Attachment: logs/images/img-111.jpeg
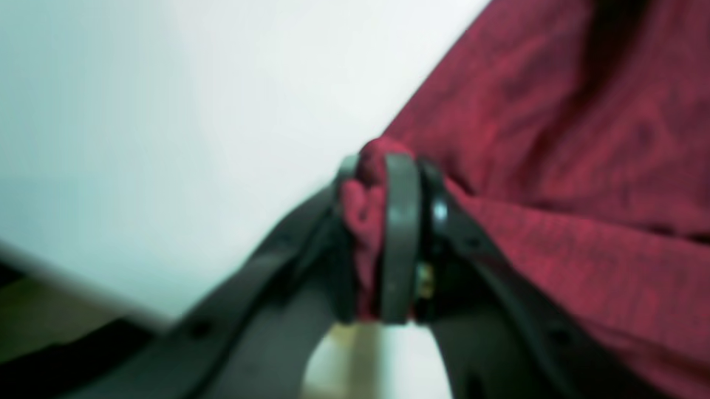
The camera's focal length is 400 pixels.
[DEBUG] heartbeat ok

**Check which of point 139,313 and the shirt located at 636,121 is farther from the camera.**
point 139,313

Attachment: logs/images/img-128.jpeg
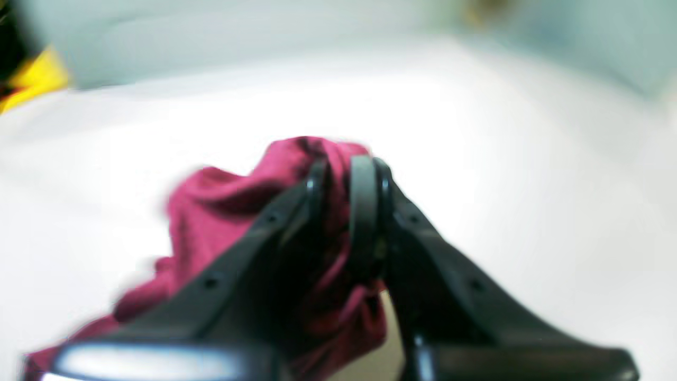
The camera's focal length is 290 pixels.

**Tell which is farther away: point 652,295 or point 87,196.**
point 87,196

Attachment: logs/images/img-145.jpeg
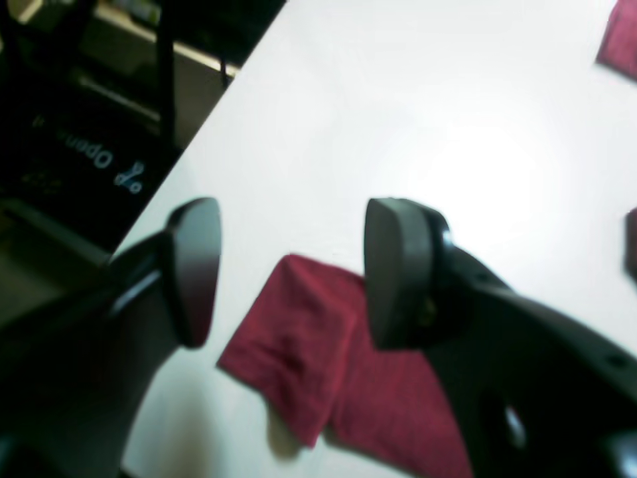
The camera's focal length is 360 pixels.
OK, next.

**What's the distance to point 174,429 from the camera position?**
9 in

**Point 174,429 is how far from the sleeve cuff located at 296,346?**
4 in

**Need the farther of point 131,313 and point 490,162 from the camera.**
point 490,162

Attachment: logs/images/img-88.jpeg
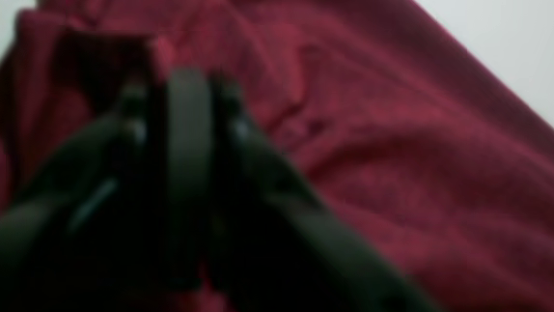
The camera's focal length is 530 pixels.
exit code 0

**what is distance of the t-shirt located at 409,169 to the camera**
7 in

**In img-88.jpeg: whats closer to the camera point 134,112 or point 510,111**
point 134,112

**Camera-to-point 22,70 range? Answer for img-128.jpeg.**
21 in

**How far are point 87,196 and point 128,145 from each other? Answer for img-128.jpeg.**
4 in

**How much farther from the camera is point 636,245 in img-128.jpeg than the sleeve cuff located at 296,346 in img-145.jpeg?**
2 in

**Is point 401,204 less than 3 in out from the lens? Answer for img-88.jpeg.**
no

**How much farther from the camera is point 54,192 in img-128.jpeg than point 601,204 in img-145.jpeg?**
4 in

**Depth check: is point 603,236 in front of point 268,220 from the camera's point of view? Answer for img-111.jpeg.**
yes

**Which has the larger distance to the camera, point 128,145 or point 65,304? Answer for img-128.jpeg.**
point 128,145

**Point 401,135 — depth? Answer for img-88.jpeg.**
7 in

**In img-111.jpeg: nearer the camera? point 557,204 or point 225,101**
point 557,204

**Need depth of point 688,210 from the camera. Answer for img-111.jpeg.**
5 in

